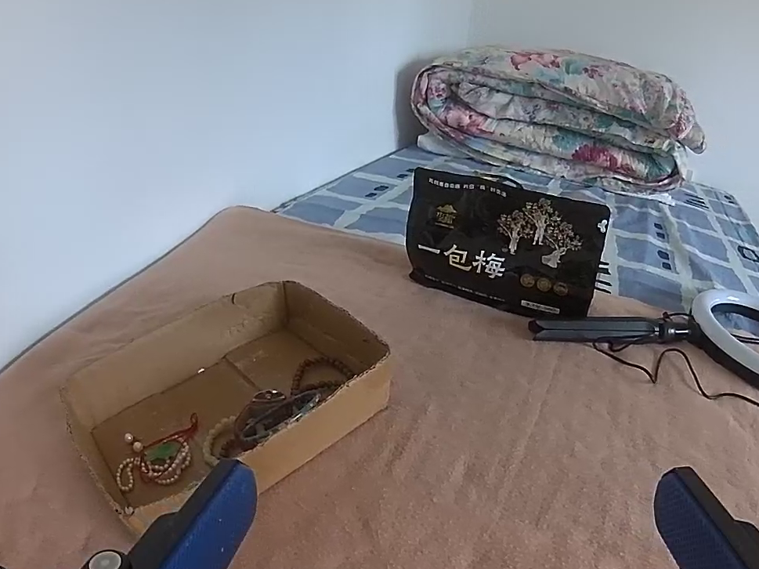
(1) To end up at the black snack bag located at (x=496, y=243), should the box located at (x=205, y=364) be nudged left or right?
Solution: right
(2) Up or down: where is the box located at (x=205, y=364) in the image relative to the black snack bag located at (x=496, y=243)?
Solution: down
(3) Is the 27 cm opening of the gripper too small for the black snack bag located at (x=496, y=243)? (yes/no)
Solution: No.
